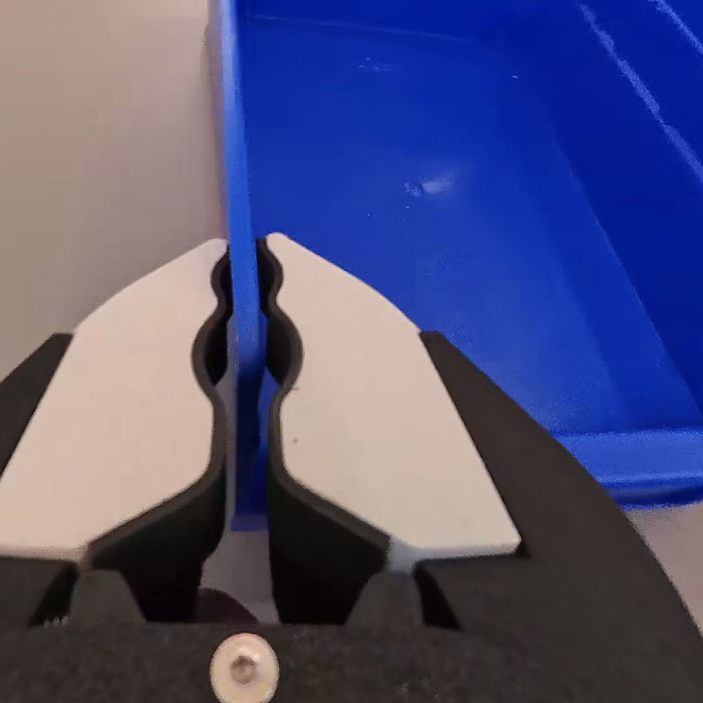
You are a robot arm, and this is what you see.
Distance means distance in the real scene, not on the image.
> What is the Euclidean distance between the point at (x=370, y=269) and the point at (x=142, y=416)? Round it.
Roughly 17 cm in a straight line.
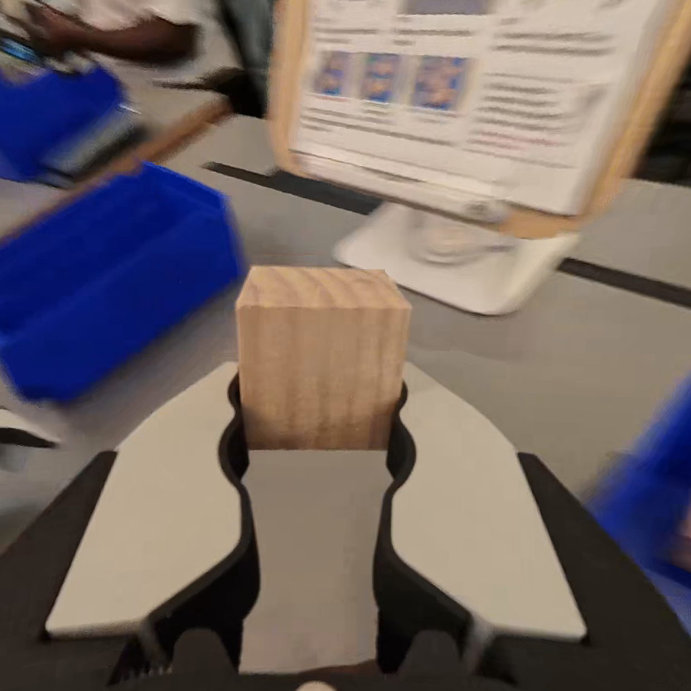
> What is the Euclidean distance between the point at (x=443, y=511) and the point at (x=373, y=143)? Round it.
Roughly 39 cm in a straight line.
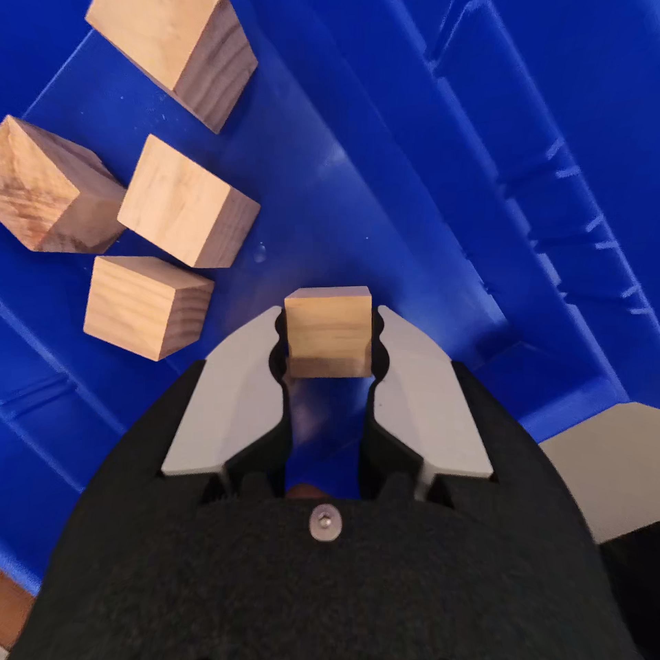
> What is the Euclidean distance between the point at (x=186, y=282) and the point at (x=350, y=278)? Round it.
Roughly 9 cm in a straight line.
